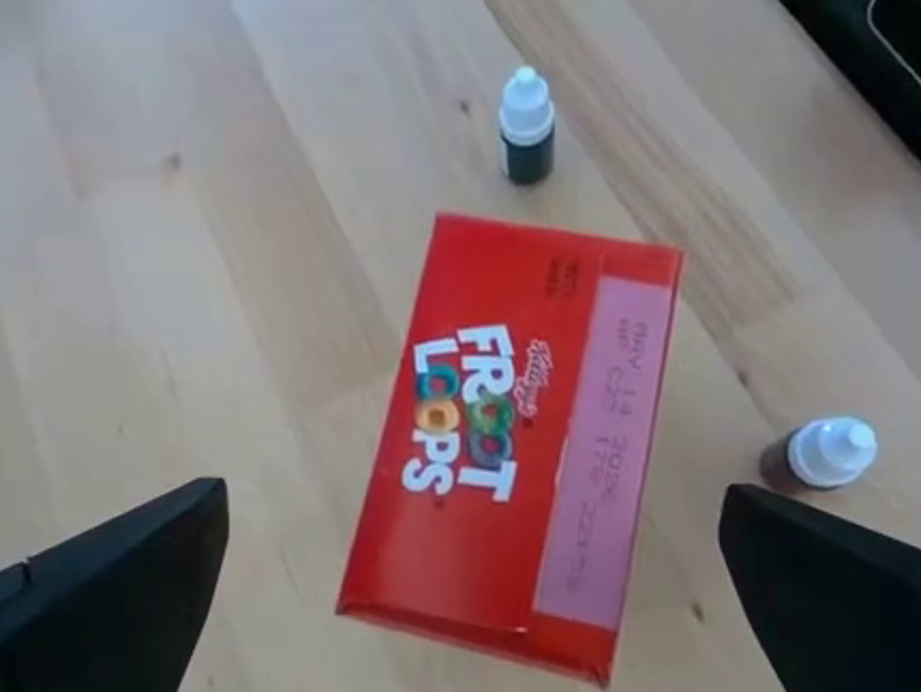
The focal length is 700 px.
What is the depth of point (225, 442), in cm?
24.8
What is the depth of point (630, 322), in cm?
11.1
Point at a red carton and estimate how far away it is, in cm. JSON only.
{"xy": [493, 543], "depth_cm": 10.4}
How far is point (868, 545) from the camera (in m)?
0.082
